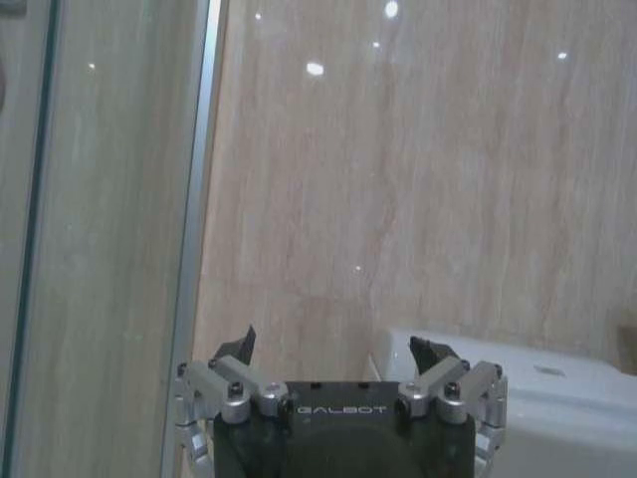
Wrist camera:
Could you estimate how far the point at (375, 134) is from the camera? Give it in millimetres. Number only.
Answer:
693
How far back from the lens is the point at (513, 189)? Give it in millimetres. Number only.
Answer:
710
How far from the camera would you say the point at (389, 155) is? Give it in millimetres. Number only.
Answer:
694
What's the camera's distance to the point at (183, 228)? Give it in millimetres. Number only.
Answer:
642
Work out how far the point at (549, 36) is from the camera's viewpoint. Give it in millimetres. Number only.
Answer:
710
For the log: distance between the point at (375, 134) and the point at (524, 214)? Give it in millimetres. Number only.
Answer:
360
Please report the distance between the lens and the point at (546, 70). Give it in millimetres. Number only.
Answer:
711
